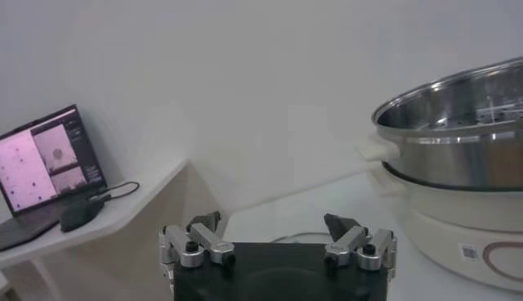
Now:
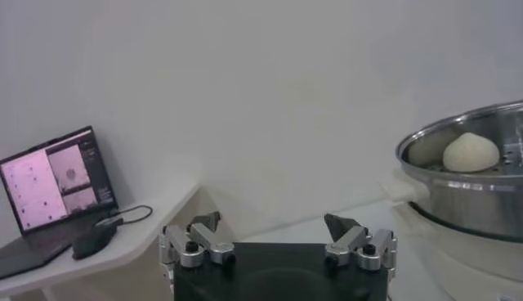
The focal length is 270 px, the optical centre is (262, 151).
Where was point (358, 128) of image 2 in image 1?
[342, 101]
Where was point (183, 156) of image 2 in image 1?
[169, 133]
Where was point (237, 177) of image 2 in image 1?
[224, 153]
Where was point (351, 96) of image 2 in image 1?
[335, 68]
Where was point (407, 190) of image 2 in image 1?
[380, 150]
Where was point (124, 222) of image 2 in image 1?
[111, 197]
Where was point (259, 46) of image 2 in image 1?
[241, 19]
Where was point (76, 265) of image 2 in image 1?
[64, 236]
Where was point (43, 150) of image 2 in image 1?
[28, 131]
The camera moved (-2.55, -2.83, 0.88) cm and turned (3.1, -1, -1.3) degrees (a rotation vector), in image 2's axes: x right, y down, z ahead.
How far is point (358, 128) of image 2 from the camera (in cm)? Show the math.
Match in image 1: (342, 101)
Lens distortion: small
Without the rotation = (342, 101) rotated by (-3.1, 1, 1.3) degrees = (347, 118)
Parallax in x = 347 - 358 = -11 px
Pixels from centre = 347 - 262 = 85 px
Depth = (focal length × move right - pixels from centre × move ahead) / parallax = (270 × (-2.55) - 85 × 0.88) / (-11) = (-688.5 - 74.8) / (-11) = -763.3 / (-11) = 69.4 cm
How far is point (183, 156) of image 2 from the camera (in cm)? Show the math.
Match in image 1: (169, 133)
Lens distortion: small
Without the rotation = (169, 133) rotated by (-3.1, 1, 1.3) degrees = (175, 146)
Parallax in y = 146 - 156 = -10 px
Pixels from centre = 146 - 151 = -5 px
Depth = (focal length × move down - pixels from centre × move ahead) / parallax = (270 × (-2.83) - (-5) × 0.88) / (-10) = (-764.1 - (-4.4)) / (-10) = -759.7 / (-10) = 76.0 cm
